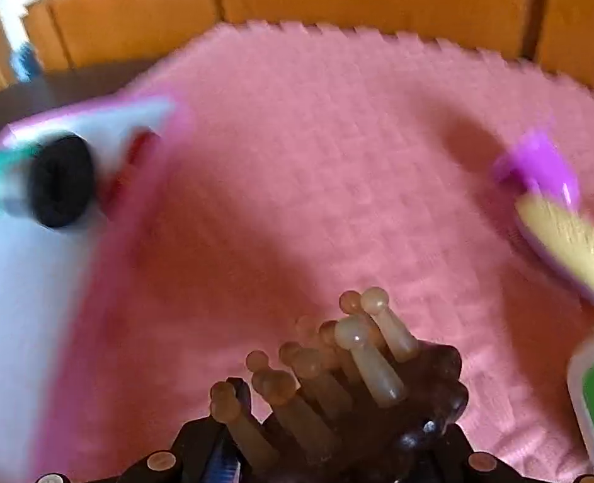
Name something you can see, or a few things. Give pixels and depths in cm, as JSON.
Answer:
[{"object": "dark brown massage brush", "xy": [361, 424], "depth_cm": 8.0}, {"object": "yellow oval brush", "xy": [574, 251], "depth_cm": 14.4}, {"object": "purple cup", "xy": [540, 162], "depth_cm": 17.9}, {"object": "pink foam mat", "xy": [329, 197], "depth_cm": 21.3}]

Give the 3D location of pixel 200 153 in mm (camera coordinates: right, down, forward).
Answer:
(-65, -60, 252)

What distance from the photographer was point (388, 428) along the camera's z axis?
77 mm

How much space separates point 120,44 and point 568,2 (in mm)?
636

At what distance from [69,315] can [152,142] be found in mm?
108

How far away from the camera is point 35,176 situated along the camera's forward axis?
18.7 cm

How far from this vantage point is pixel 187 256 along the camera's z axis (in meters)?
0.19

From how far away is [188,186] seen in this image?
0.23 meters

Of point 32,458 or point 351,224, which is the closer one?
point 32,458

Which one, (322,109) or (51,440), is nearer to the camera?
(51,440)

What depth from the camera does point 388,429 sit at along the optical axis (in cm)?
7.7

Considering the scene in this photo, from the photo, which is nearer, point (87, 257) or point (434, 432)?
point (434, 432)

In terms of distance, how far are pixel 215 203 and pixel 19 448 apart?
0.549 ft

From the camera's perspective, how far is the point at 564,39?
296mm

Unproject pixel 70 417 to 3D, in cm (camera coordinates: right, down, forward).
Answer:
(-10.2, 7.3, 13.7)

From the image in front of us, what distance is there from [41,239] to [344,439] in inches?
8.82

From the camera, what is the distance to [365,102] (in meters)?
0.28

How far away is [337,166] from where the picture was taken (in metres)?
0.23
